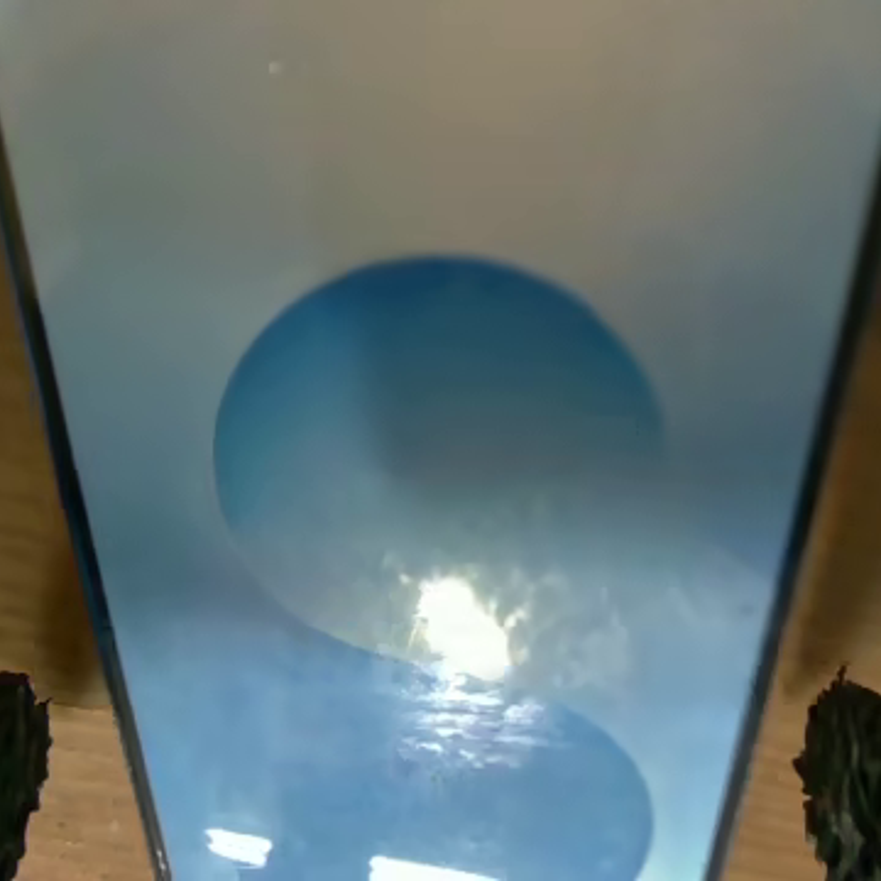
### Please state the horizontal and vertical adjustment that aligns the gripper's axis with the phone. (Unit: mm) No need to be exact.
2 to the right, 57 up

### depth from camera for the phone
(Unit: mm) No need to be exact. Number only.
70

